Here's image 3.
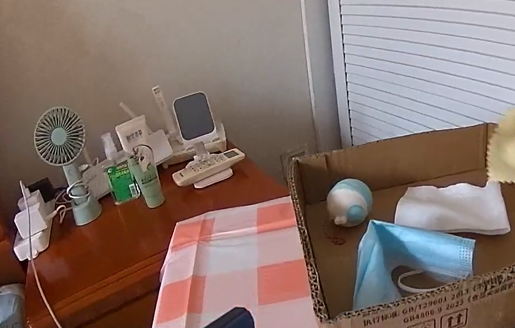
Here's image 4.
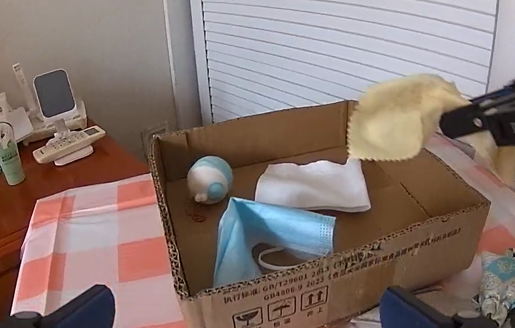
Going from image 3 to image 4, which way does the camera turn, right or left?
right

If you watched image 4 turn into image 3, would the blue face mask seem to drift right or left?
right

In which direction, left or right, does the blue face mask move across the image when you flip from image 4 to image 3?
right

